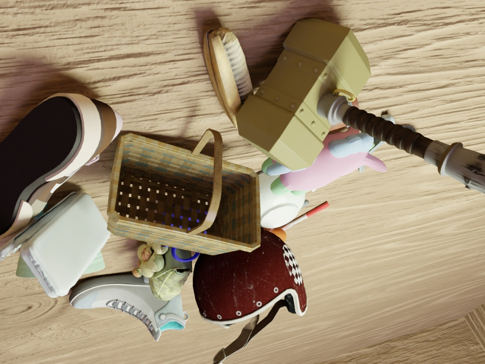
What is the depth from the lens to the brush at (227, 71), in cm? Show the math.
Opposite edges: (205, 33), (236, 127)
Real size across the line of sight ≈ 14.0 cm
Size in pixels = √((236 - 205)² + (127 - 33)²) = 99 px
Focal length ≈ 460 px
Depth = focal length · real size / size in pixels = 460 · 14.0 / 99 = 65.1 cm
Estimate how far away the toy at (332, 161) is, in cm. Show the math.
Opposite edges: (263, 175), (374, 145)
Real size across the line of sight ≈ 20.0 cm
Size in pixels = √((374 - 263)² + (175 - 145)²) = 115 px
Depth = focal length · real size / size in pixels = 460 · 20.0 / 115 = 80.0 cm
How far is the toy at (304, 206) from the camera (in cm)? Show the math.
Opposite edges: (272, 228), (308, 200)
Real size across the line of sight ≈ 10.3 cm
Size in pixels = √((308 - 272)² + (228 - 200)²) = 46 px
Depth = focal length · real size / size in pixels = 460 · 10.3 / 46 = 103.0 cm
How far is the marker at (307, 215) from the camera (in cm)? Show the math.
Opposite edges: (282, 229), (328, 203)
Real size across the line of sight ≈ 12.8 cm
Size in pixels = √((328 - 282)² + (229 - 203)²) = 53 px
Depth = focal length · real size / size in pixels = 460 · 12.8 / 53 = 111.1 cm
